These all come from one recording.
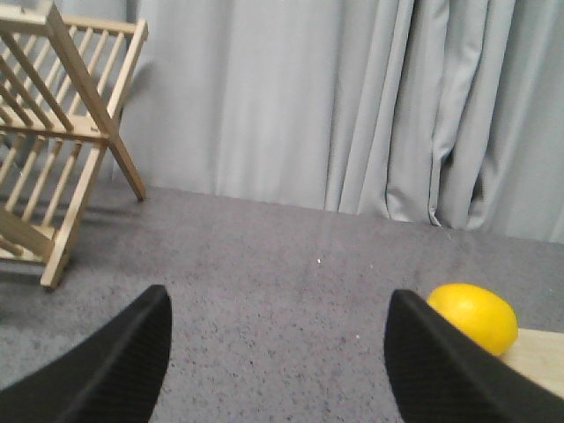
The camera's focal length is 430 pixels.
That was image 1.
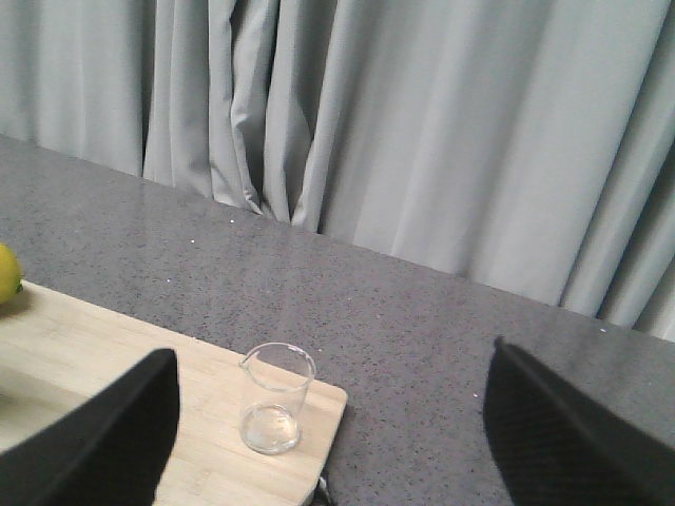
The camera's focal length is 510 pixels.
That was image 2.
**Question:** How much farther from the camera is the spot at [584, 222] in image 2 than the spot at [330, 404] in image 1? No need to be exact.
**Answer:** 291 millimetres

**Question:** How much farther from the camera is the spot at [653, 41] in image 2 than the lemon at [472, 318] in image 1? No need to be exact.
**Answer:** 182 millimetres

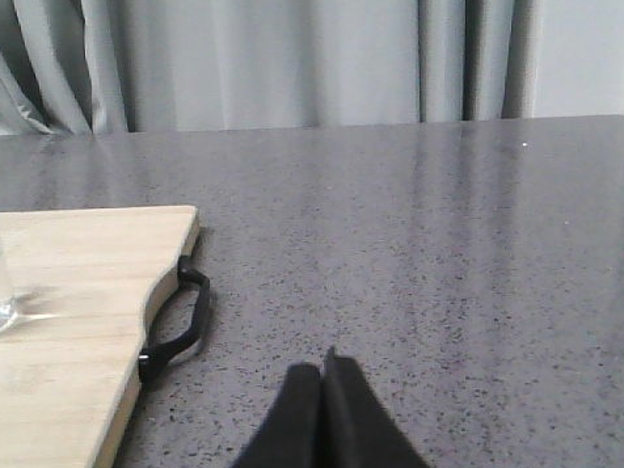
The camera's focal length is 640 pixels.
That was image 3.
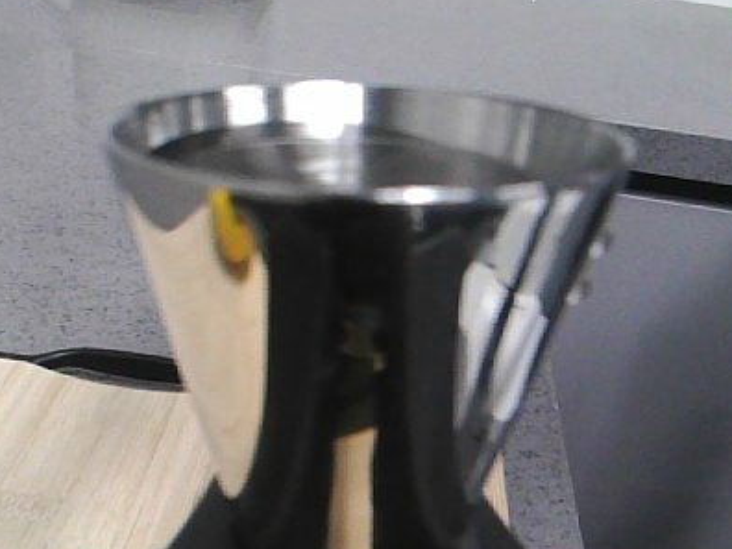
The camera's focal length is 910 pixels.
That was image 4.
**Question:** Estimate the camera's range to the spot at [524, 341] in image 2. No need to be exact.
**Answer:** 599 millimetres

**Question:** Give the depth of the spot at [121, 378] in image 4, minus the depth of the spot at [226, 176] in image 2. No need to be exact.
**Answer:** -400 millimetres

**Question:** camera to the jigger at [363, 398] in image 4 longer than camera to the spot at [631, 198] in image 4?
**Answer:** no

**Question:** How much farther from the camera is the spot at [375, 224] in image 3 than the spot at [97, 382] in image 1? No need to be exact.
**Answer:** 388 millimetres

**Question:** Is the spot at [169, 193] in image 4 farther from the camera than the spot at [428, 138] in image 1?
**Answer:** no

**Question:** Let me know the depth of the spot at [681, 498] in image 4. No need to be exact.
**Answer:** 933 millimetres

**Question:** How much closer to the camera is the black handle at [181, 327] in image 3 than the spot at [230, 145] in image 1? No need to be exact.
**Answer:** 420 millimetres

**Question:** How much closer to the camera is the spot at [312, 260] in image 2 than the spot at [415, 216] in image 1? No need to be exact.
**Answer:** 102 millimetres

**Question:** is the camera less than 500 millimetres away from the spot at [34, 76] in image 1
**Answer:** yes

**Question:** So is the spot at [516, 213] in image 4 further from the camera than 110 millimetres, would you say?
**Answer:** no

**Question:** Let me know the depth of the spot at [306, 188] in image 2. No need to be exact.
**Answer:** 728 millimetres

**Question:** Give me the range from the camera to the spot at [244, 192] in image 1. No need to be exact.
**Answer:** 775 millimetres

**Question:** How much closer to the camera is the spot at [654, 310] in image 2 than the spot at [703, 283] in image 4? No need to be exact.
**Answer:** 135 millimetres

